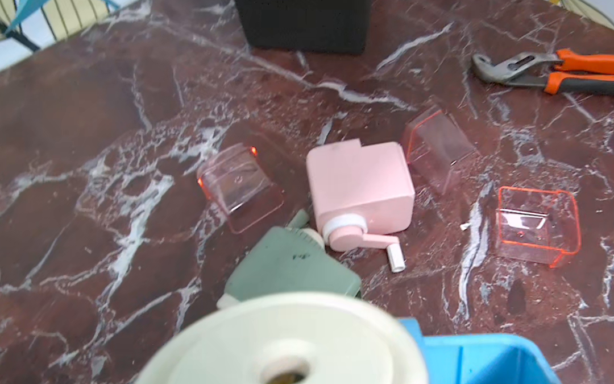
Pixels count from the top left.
For this image, determine the depth of the surface at x=489, y=375. Measure in mm. 88
Given 170 mm, is the surface at x=554, y=74 nearer the camera than that? Write 1 for yes and 0 for no. 0
Please compare the surface at x=332, y=347 and the surface at x=236, y=124 and say which is nearer to the camera. surface at x=332, y=347
How far is it from the surface at x=211, y=221 over to the surface at x=38, y=66, in mm? 307
Depth reading at the surface at x=604, y=77, in mm? 364
The surface at x=211, y=221 and the surface at x=38, y=66: which one is nearer to the camera? surface at x=211, y=221
